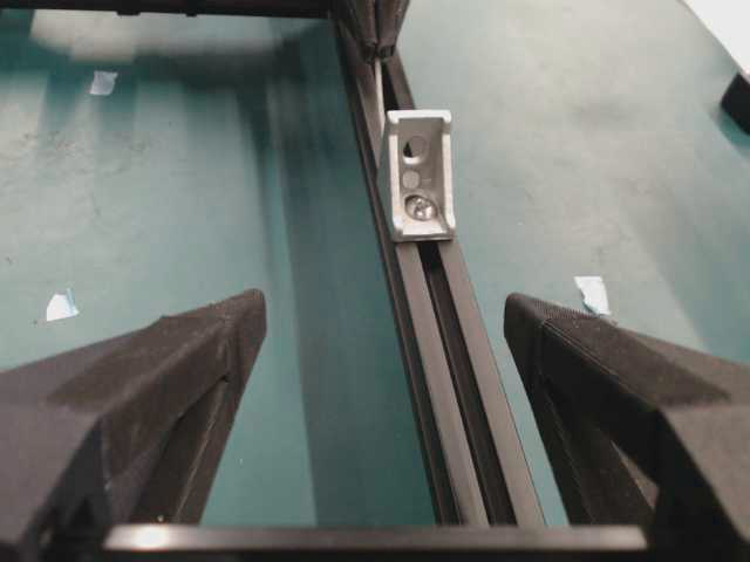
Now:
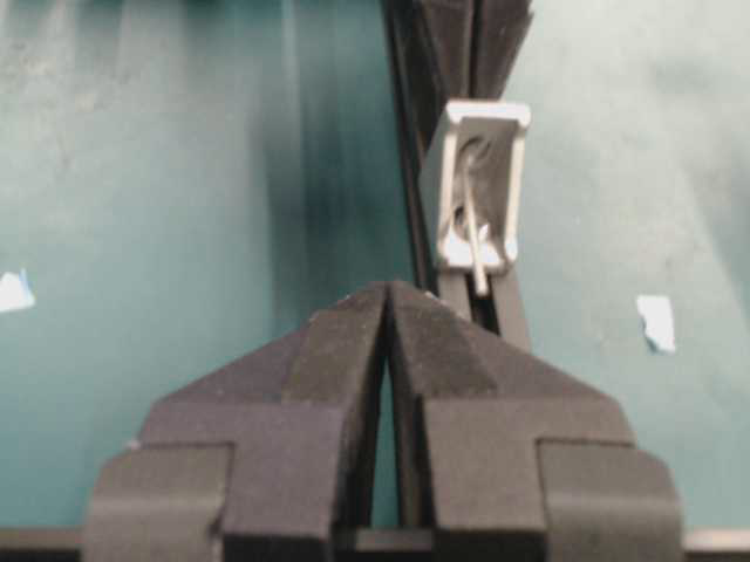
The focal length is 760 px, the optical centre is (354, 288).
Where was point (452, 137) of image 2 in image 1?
[394, 135]
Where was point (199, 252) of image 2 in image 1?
[209, 267]
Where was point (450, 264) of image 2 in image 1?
[404, 234]
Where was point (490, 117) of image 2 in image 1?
[421, 117]
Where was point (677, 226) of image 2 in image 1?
[605, 222]
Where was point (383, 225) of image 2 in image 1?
[358, 238]
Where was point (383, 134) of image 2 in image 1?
[353, 173]
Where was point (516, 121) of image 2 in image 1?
[441, 118]
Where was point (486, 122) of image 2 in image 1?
[418, 121]
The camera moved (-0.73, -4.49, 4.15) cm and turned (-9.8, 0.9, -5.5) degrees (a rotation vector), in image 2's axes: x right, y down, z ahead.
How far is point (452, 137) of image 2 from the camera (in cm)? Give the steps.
In image 1: (394, 135)
Lens distortion: small
With the camera's turn undone = (394, 135) rotated by (9.8, -0.9, 5.5) degrees = (405, -2)
Disparity in y = -2 − 137 = -139 px
Pixels from centre = -2 − 288 = -290 px
Depth = (focal length × move down − pixels from centre × move ahead) / disparity = (760 × (-4.49) − (-290) × 4.15) / (-139) = (-3412.4 − (-1203.5)) / (-139) = -2208.9 / (-139) = 15.9 cm
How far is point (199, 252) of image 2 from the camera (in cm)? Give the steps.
In image 1: (209, 267)
Lens distortion: small
With the camera's turn undone = (209, 267) rotated by (9.8, -0.9, 5.5) degrees = (202, 120)
Disparity in y = 120 − 252 = -132 px
Pixels from centre = 120 − 288 = -168 px
Depth = (focal length × move down − pixels from centre × move ahead) / disparity = (760 × (-4.49) − (-168) × 4.15) / (-132) = (-3412.4 − (-697.2)) / (-132) = -2715.2 / (-132) = 20.6 cm
